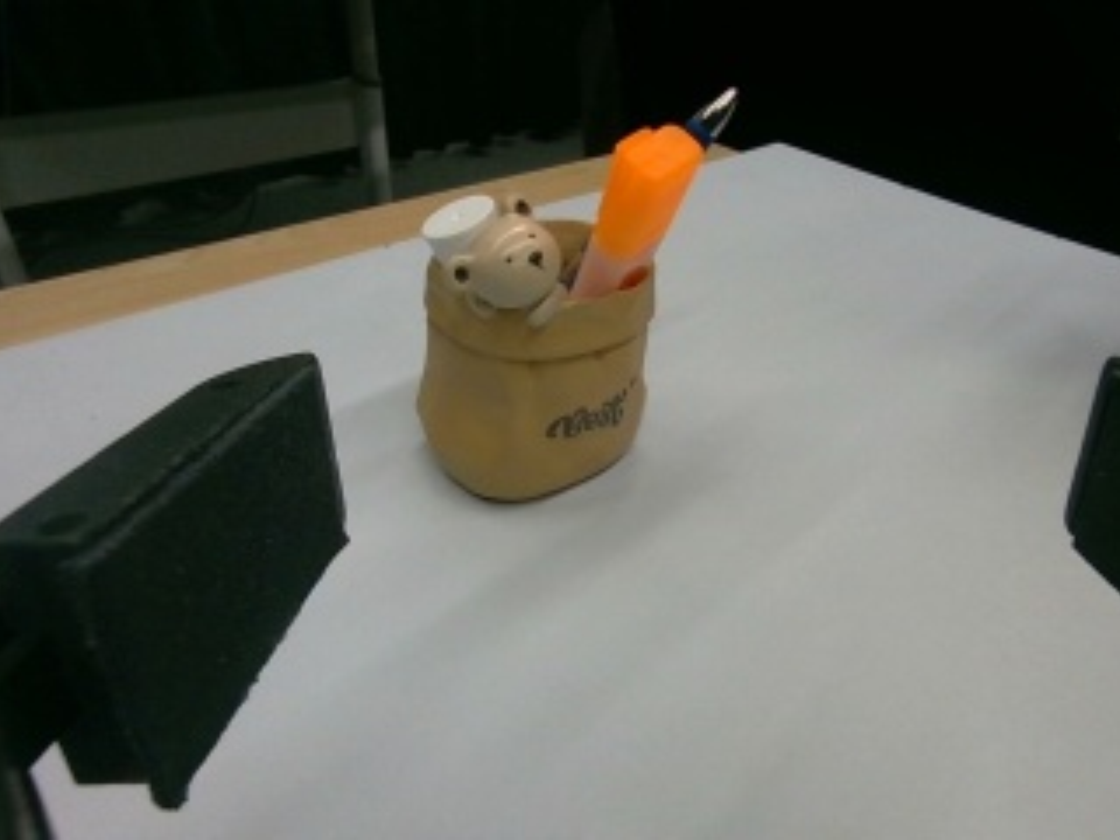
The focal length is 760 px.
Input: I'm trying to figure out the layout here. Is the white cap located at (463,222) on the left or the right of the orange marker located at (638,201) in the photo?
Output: left
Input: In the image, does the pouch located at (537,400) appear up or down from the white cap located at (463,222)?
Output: down
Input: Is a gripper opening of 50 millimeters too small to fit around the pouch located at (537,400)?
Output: yes
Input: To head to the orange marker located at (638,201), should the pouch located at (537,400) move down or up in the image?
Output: up
